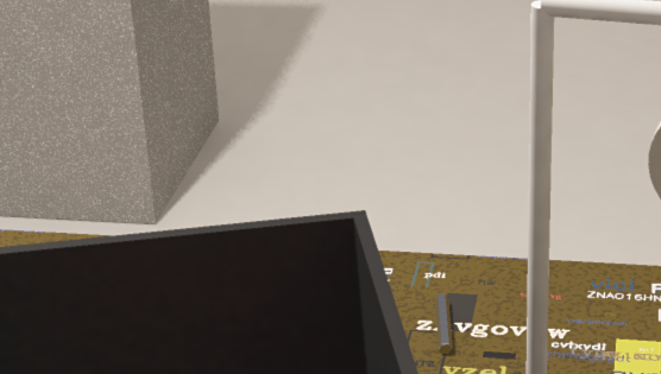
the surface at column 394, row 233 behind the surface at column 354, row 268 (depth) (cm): 230.8
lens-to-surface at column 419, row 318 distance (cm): 90.2
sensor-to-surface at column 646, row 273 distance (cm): 93.5
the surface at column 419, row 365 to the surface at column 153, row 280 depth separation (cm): 20.5
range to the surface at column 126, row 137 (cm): 296.7
